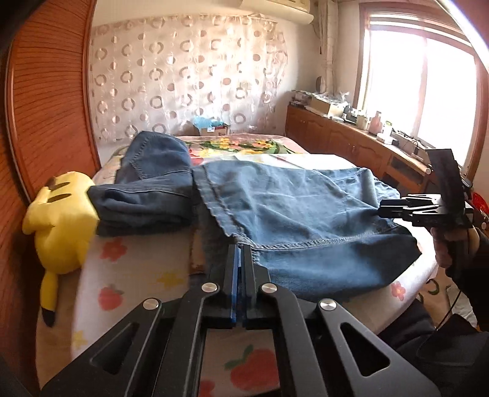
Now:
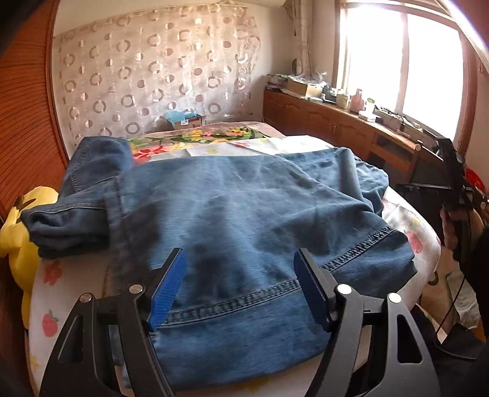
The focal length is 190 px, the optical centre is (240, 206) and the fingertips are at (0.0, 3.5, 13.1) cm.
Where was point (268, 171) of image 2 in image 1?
[310, 181]
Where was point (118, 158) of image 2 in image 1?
[181, 155]
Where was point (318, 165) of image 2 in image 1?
[345, 181]
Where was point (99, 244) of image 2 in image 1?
[176, 226]
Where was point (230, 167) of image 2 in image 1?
[283, 174]
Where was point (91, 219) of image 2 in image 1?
[174, 203]
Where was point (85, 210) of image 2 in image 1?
[167, 194]
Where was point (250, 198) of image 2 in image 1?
[299, 199]
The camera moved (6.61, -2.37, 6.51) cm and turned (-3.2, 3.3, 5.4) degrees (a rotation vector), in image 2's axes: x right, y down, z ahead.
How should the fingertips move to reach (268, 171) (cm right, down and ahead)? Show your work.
Match in image 1: (310, 181)
Lens distortion: too large to triangulate
Depth by eye: about 25.9 cm
Right of the camera = (x - centre x) * depth / focal length = (268 - 240) * 25.9 / 190 = 3.8 cm
Down from the camera = (y - centre y) * depth / focal length = (171 - 206) * 25.9 / 190 = -4.8 cm
From the fingertips = (right, down, depth) - fingertips = (3.8, -4.8, 25.9) - (0.0, 3.5, 13.1) = (3.8, -8.3, 12.8) cm
Between the fingers? no
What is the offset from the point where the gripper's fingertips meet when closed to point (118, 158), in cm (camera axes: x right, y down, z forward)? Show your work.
Match in image 1: (181, 155)
Lens distortion: too large to triangulate
Depth by eye: about 26.1 cm
Right of the camera: about -20.3 cm
Down from the camera: about -7.9 cm
From the fingertips = (right, down, depth) - fingertips = (-20.3, -7.9, 26.1) - (0.0, 3.5, 13.1) = (-20.3, -11.4, 13.0) cm
Between the fingers? no
